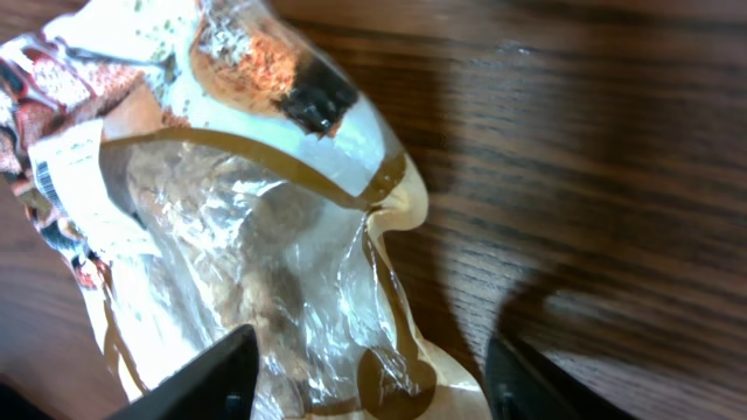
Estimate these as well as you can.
- What left-right shift would put the TCP in line with the crinkled pouch at [208, 169] in m? Round it.
- The lateral move that lines the hand up with the crinkled pouch at [208, 169] is 0.04 metres left.
- What left-right shift would put the TCP in line with the printed barcode at [44, 186] in m? Round it.
- The lateral move that lines the hand up with the printed barcode at [44, 186] is 0.10 metres left.
- What forward advance puts the fingertips level with the printed barcode at [44, 186] in m? Round it.
- For the fingertips to be even with the printed barcode at [44, 186], the arm must advance 0.04 metres.
- i need the depth for the crinkled pouch at [208, 169]
Measure in m. Round it.
- The camera is separated from the crinkled pouch at [208, 169] by 0.10 metres.
- In the end effector frame, what up/down move lines me up with the crinkled pouch at [208, 169] in m? Round it.
- To bring the jaws onto the crinkled pouch at [208, 169] vertically in the wrist view, the gripper should travel 0.04 metres up.
- How much up-down offset separates the printed barcode at [44, 186] from the TCP's approach line in the tool frame in m? Round it.
- The vertical component of the printed barcode at [44, 186]'s offset from the gripper axis, in the wrist image, is 0.03 metres up.
